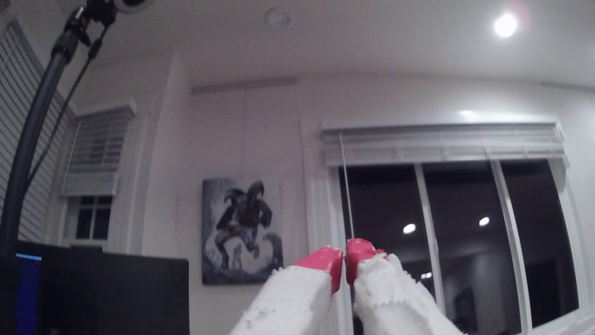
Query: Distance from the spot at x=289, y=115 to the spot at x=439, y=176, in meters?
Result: Approximately 0.842 m.
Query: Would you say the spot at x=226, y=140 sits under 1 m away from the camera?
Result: no
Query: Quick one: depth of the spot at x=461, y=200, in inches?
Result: About 72.9 in.
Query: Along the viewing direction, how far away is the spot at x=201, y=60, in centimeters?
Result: It's 184.5 cm away.
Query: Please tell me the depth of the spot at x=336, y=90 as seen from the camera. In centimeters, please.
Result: That's 199.8 cm.
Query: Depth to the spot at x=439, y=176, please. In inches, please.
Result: The camera is 75.0 in from the spot at x=439, y=176.
